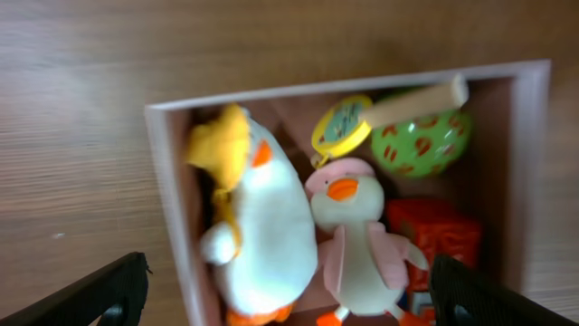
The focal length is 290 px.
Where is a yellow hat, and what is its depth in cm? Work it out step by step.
Pixel: (218, 153)
Edges: (205, 169), (246, 118)
Size in the image = √((246 - 205)² + (169 - 118)²) = 65 px
Real size ≈ 4.0 cm
Distance = focal length · real size / size in the image = 290 · 4.0 / 65 = 17.8 cm
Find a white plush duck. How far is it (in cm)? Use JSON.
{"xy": [258, 244], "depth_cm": 17.2}
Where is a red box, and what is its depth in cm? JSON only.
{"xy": [425, 218], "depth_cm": 19.2}
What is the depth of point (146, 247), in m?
0.23
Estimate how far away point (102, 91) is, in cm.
20.4
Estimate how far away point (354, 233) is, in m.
0.18
